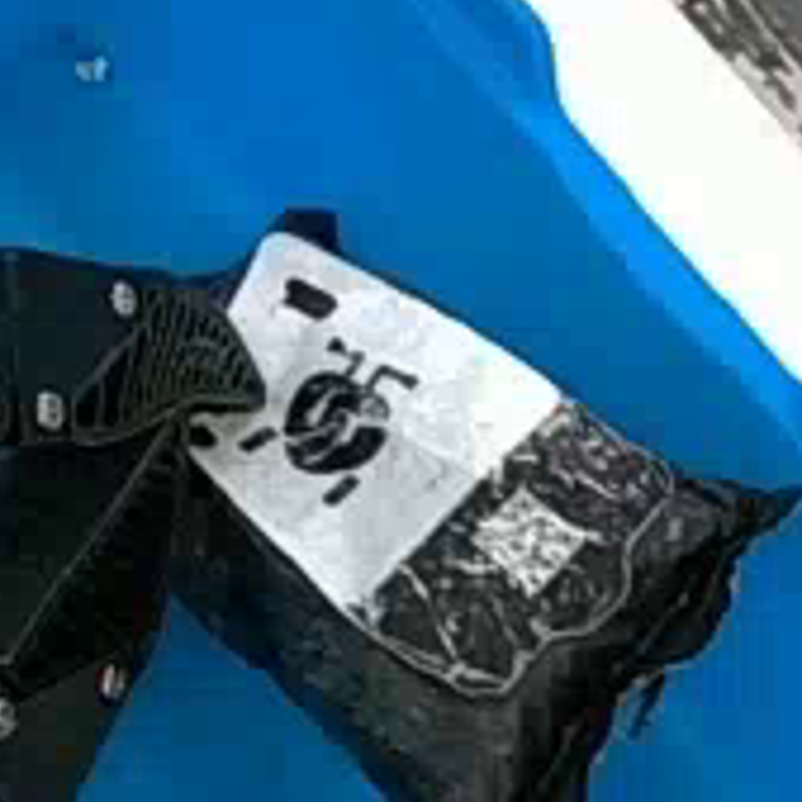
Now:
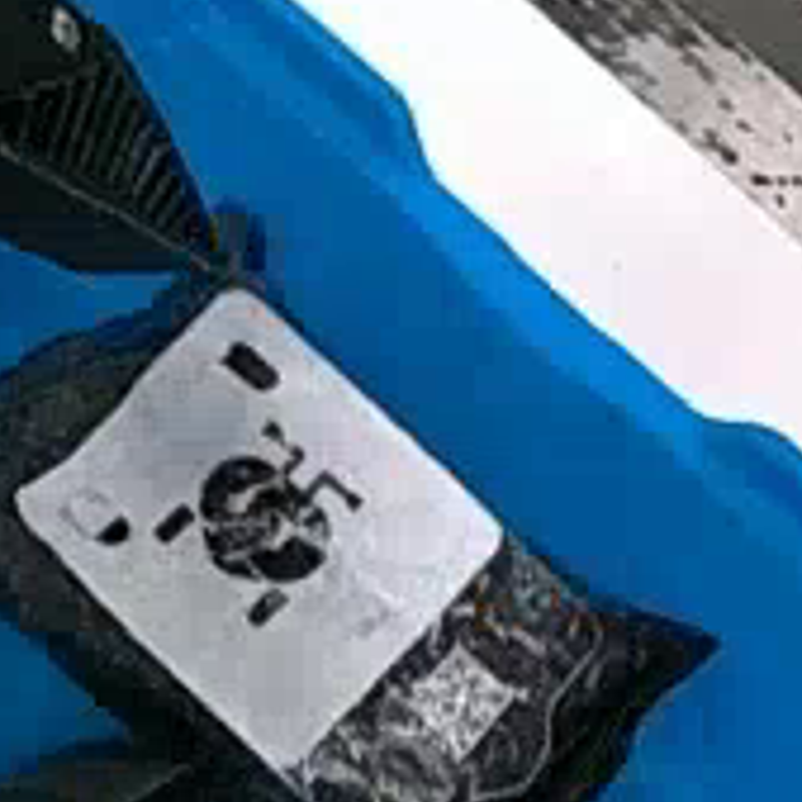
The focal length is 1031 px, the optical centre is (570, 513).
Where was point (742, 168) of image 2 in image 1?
out of view
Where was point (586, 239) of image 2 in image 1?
[681, 213]
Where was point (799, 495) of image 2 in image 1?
out of view
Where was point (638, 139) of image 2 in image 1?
[741, 126]
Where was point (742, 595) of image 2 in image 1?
out of view
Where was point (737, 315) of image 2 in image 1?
out of view
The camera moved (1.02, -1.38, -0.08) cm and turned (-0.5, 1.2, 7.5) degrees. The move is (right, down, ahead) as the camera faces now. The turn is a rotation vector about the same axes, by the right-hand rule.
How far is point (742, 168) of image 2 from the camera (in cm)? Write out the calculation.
Match in image 1: out of view, so can't triangulate
Estimated depth ≈ 176.4 cm
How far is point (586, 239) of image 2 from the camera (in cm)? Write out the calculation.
Match in image 1: (681, 213)
Lens distortion: small
Without the rotation = (681, 213) rotated by (0.5, -1.2, -7.5) degrees = (619, 193)
Disparity in y = 193 − 239 = -46 px
Pixels from centre = 193 − 513 = -320 px
Depth = (focal length × move down − pixels from centre × move ahead) ÷ disparity = (1031 × (-1.38) − (-320) × (-0.08)) ÷ (-46) = (-1422.78 − 25.6) ÷ (-46) = -1448.38 ÷ (-46) = 31.5 cm
